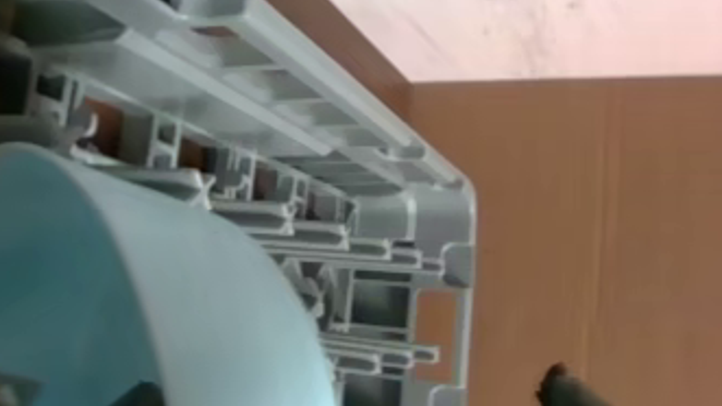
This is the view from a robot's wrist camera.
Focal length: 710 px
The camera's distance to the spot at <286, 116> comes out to 0.307 m.
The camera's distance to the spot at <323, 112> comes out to 0.304 m.
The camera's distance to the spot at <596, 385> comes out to 0.574 m.
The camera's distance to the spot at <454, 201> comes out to 0.483 m.
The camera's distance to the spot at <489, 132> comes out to 0.640 m.
